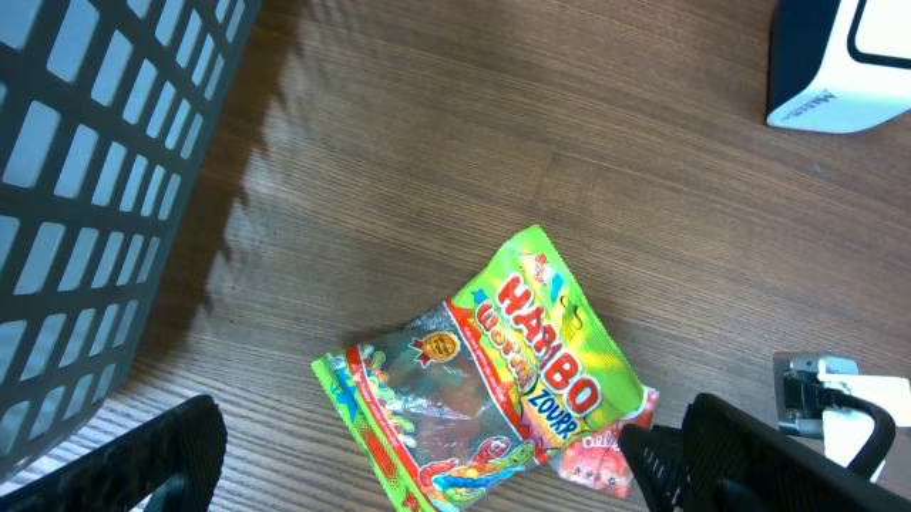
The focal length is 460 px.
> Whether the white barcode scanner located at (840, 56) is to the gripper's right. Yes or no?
yes
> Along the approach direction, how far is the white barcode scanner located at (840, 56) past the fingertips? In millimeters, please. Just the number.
255
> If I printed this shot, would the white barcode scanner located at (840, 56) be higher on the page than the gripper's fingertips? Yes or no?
yes
